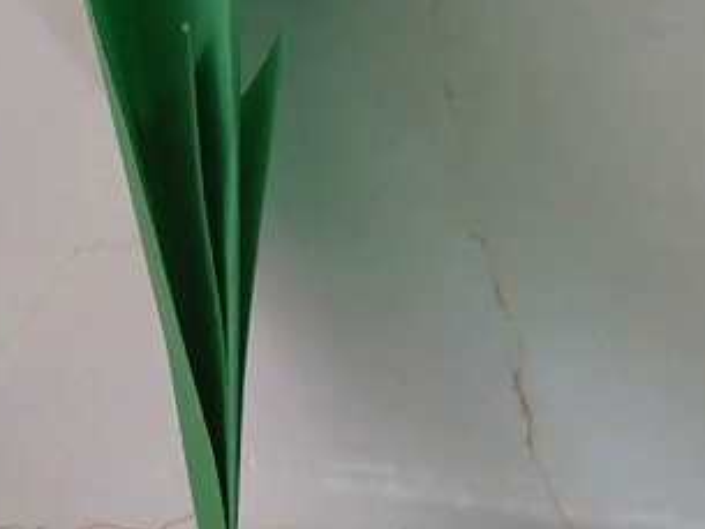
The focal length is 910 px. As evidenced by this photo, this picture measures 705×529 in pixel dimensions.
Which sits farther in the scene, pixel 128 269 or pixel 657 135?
pixel 128 269

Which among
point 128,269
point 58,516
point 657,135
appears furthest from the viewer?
point 58,516

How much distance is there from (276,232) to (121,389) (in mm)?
58

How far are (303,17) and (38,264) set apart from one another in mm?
91

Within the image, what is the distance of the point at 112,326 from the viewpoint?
0.20m

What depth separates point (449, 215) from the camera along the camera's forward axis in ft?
0.52

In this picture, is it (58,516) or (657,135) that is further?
(58,516)

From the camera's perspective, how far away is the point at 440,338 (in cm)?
16.3

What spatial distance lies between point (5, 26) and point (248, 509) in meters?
0.12

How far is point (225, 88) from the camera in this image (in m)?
0.10

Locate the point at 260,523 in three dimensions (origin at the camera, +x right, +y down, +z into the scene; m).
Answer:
(-0.020, 0.055, 0.189)

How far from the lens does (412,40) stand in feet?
0.52

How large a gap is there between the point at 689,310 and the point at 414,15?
6.4cm

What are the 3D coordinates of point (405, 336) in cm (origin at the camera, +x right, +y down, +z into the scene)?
(0.9, 1.3, 16.6)

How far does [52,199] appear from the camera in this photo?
0.20m

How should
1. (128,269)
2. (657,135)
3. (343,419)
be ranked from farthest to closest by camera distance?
(128,269) > (343,419) > (657,135)

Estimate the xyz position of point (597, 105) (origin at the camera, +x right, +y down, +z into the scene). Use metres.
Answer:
(0.036, -0.024, 0.145)

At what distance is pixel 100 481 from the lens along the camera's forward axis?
0.691 feet

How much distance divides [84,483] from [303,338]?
0.08 m

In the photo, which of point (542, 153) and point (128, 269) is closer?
point (542, 153)

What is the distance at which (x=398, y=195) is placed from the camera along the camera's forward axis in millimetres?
163

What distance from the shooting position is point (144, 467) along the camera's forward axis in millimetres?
203

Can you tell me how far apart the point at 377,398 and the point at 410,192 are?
1.52 inches
